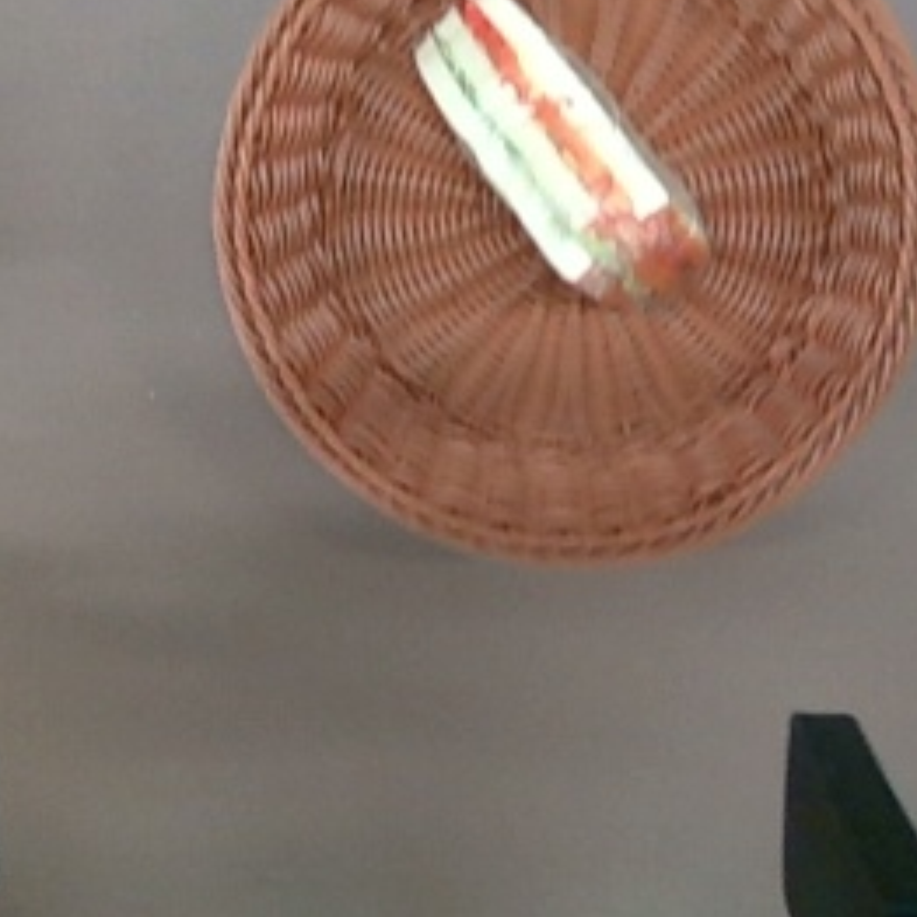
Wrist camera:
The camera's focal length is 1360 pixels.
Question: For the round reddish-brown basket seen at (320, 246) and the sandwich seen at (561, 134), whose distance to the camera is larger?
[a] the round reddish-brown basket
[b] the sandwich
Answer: [a] the round reddish-brown basket

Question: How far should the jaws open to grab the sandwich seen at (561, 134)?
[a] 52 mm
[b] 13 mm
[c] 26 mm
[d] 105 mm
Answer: [a] 52 mm

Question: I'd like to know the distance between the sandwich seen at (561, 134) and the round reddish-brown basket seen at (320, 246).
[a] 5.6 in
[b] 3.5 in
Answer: [a] 5.6 in

